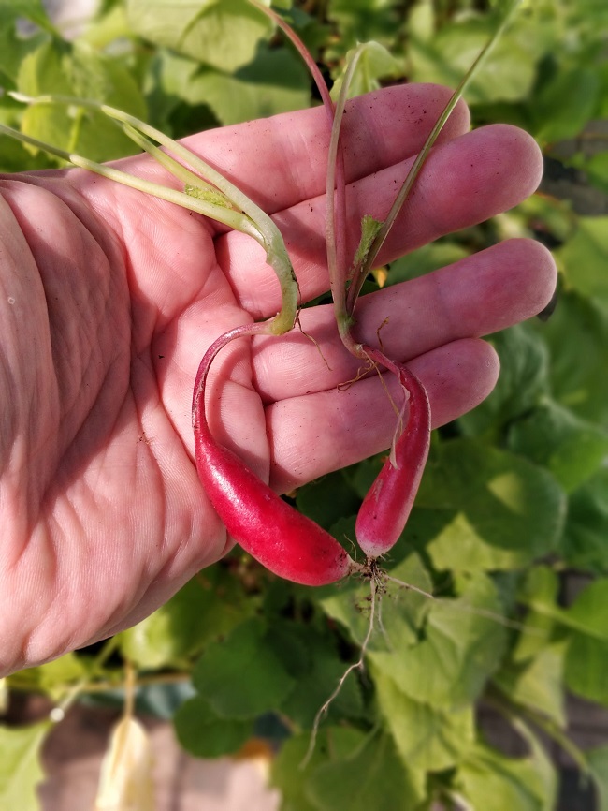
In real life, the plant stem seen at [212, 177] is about 3 inches long.
